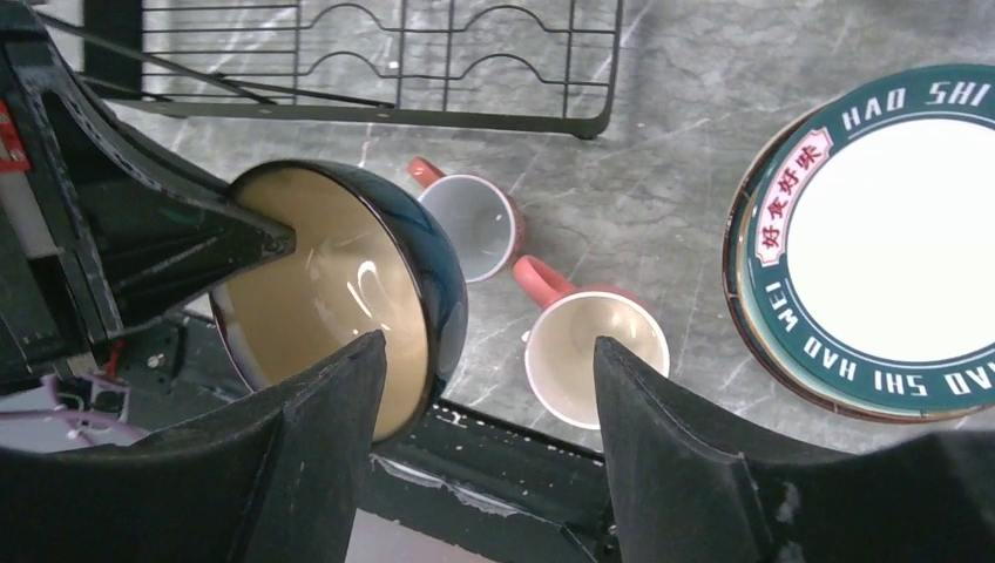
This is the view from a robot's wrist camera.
<question>Is the gripper currently to the right of the mug seen at <589, 311>, so that it must move left?</question>
<answer>No.</answer>
<question>How far laterally do the gripper fingers have to travel to be aligned with the small bowl seen at <367, 278>, in millimeters?</question>
<answer>Left 57mm.</answer>
<question>sideways move needed to align with the teal-lettered plate seen at <865, 252>, in millimeters?</question>
<answer>Right 230mm.</answer>
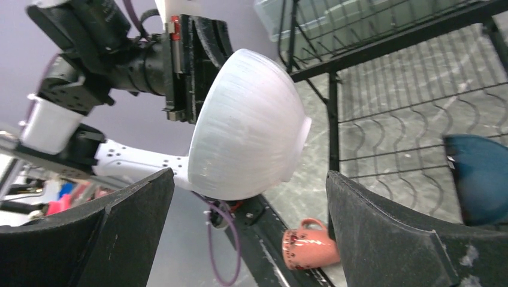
<question>Is the gripper currently to the right of the mug, so that it must move left?</question>
<answer>No.</answer>
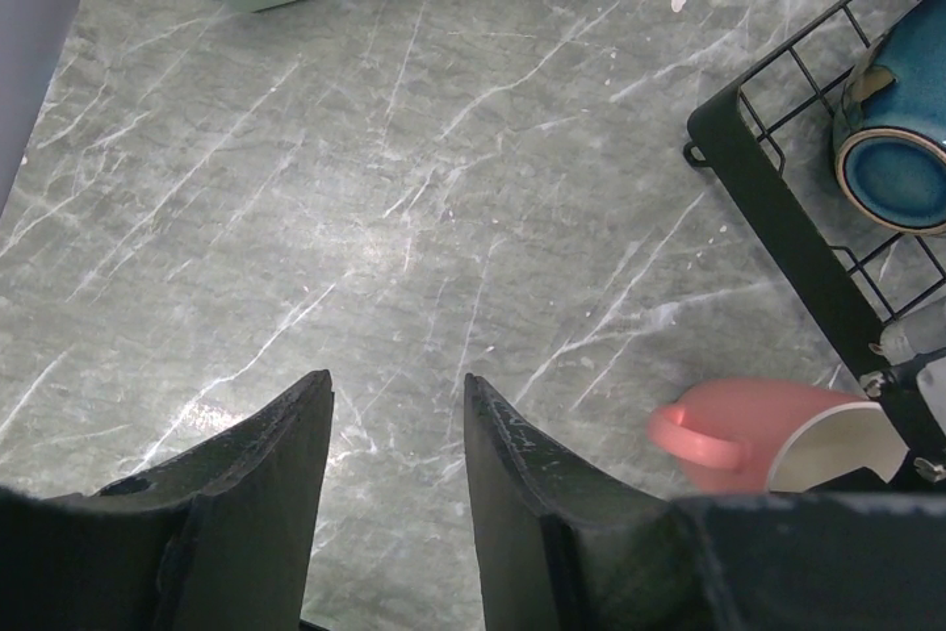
<question>Is the gripper currently to the right of the pink mug seen at <733, 426>, so that it must move left?</question>
<answer>No.</answer>
